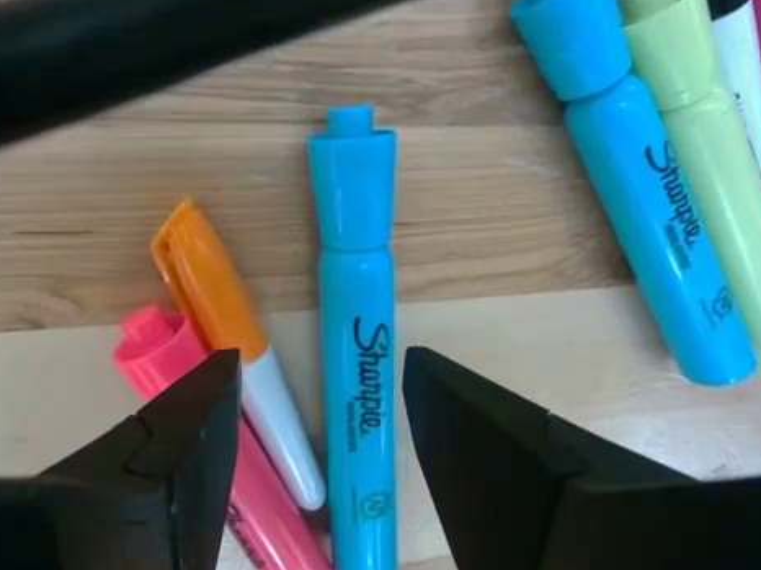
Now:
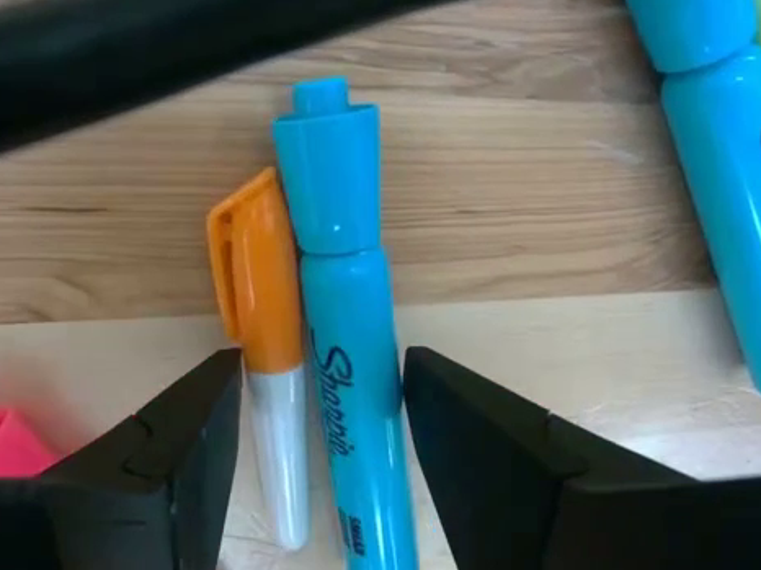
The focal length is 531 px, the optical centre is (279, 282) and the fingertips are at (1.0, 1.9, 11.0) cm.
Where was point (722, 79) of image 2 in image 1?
[610, 104]
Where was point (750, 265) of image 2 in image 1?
[655, 262]
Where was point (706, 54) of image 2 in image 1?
[595, 84]
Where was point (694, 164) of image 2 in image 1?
[600, 176]
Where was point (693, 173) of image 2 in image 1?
[600, 184]
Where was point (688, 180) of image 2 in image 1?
[597, 190]
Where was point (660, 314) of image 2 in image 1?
[590, 309]
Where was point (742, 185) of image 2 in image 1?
[640, 193]
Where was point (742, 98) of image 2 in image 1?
[628, 120]
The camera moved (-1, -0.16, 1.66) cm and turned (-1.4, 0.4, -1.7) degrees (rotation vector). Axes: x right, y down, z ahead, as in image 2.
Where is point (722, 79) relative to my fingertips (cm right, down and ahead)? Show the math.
Same point in image 1: (610, 104)
Lens distortion: small
Corrected for the turn = (610, 104) rotated by (1.4, -0.4, 1.7) degrees = (613, 100)
Shift in x = 613 - 722 = -109 px
Pixels from centre = 613 - 279 = 334 px
Depth = (focal length * move right - pixels from centre * move ahead) / shift = (531 * (-1) - 334 * 1.66) / (-109) = (-531 - 554.44) / (-109) = -1085.44 / (-109) = 10.0 cm
Right of the camera ≈ 8.5 cm
Down from the camera ≈ -3.9 cm
From the fingertips = (right, down, depth) - fingertips = (8.5, -3.9, 10.0) - (1.0, 1.9, 11.0) = (7.5, -5.8, -1.0) cm
Is that point where the fingertips would close? no
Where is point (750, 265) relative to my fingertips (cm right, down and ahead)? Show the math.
Same point in image 1: (655, 262)
Lens distortion: small
Corrected for the turn = (655, 262) rotated by (1.4, -0.4, 1.7) degrees = (650, 260)
Shift in x = 650 - 750 = -100 px
Pixels from centre = 650 - 279 = 371 px
Depth = (focal length * move right - pixels from centre * move ahead) / shift = (531 * (-1) - 371 * 1.66) / (-100) = (-531 - 615.86) / (-100) = -1146.86 / (-100) = 11.5 cm
Right of the camera ≈ 10.4 cm
Down from the camera ≈ -0.4 cm
From the fingertips = (right, down, depth) - fingertips = (10.4, -0.4, 11.5) - (1.0, 1.9, 11.0) = (9.4, -2.3, 0.5) cm
Is that point where the fingertips would close? no
